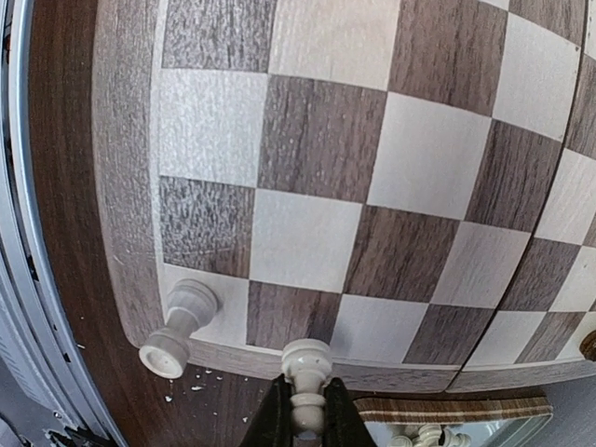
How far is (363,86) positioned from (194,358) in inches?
4.60

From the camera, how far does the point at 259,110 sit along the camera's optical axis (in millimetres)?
76

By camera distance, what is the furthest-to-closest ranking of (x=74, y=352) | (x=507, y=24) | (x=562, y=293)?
(x=74, y=352)
(x=562, y=293)
(x=507, y=24)

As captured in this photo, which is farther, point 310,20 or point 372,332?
point 372,332

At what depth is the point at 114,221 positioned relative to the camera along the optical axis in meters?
0.093

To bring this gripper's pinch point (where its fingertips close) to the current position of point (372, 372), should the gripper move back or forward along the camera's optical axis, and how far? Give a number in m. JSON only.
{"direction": "forward", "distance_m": 0.020}

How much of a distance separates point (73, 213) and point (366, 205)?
13.0 cm

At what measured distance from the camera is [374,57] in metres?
0.068

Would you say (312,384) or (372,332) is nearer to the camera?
(312,384)

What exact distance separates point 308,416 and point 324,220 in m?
0.054

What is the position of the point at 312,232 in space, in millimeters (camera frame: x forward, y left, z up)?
(89, -3, -3)

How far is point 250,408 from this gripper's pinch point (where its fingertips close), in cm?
10.5

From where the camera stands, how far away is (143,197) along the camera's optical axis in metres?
0.088

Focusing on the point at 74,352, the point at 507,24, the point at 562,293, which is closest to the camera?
the point at 507,24

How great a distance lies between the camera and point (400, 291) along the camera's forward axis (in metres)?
0.096

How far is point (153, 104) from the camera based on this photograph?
7.7 centimetres

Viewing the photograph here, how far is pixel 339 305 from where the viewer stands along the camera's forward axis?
9.9cm

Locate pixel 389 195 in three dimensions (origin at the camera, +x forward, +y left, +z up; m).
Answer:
(0.083, -0.023, 0.007)

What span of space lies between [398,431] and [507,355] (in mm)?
110

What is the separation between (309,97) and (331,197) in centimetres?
2.7

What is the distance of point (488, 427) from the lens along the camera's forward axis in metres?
0.178

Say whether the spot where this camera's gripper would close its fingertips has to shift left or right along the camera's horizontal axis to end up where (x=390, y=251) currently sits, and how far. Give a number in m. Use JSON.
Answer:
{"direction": "right", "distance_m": 0.024}

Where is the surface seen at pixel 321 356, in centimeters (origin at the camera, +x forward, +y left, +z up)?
(9.0, -0.6, -4.1)

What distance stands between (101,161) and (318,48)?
7.2cm

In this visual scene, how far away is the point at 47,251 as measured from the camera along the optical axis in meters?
0.133

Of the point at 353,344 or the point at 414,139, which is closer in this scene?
the point at 414,139

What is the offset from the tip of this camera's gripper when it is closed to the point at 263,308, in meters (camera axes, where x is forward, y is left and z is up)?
(0.010, 0.015, 0.026)
